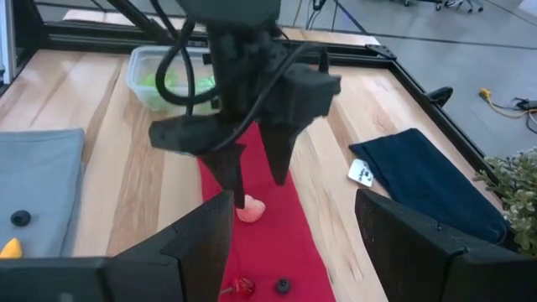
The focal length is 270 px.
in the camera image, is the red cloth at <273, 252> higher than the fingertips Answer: nope
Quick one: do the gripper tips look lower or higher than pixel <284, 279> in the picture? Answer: higher
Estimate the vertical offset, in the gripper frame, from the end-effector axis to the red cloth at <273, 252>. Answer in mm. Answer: 148mm down
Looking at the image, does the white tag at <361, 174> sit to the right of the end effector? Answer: yep
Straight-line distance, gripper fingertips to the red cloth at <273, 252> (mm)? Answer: 203mm
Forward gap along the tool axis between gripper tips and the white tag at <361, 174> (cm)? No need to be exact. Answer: 27cm
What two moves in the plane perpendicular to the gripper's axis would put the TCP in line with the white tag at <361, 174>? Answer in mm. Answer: 124mm right; 115mm down
